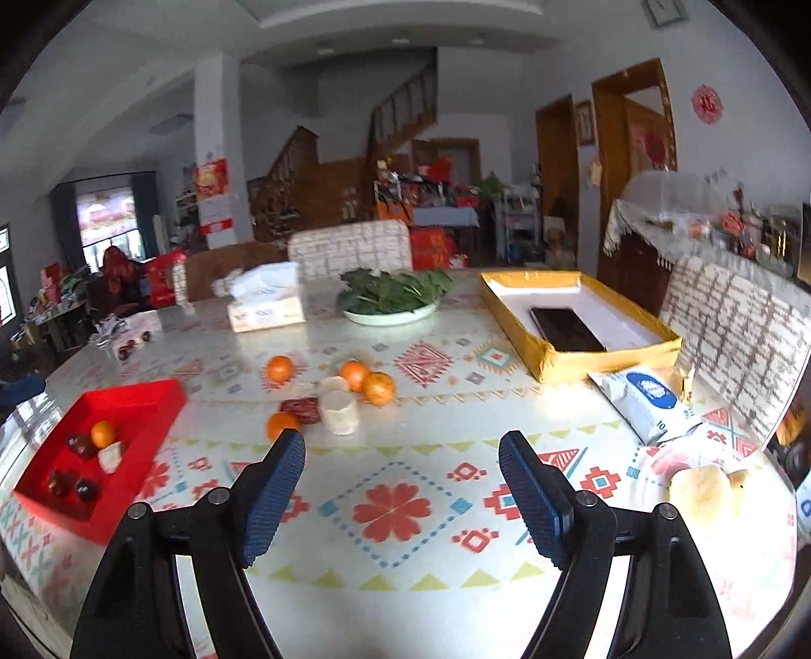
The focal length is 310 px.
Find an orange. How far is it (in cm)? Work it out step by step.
Pixel: (378, 385)
Edges: (362, 389), (395, 389)
Size in the image = 395 - 362 = 33 px
Actual size ≈ 3.2 cm
Depth = focal length × actual size / size in the image = 310 × 3.2 / 33 = 30.1 cm
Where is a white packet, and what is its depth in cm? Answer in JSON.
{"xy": [643, 399], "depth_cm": 22.8}
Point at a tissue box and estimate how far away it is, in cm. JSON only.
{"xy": [260, 312], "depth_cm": 50.8}
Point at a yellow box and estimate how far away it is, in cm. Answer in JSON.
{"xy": [553, 367], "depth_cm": 30.0}
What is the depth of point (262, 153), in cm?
431.6
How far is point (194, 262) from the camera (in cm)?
94.6
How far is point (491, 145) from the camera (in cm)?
397.1
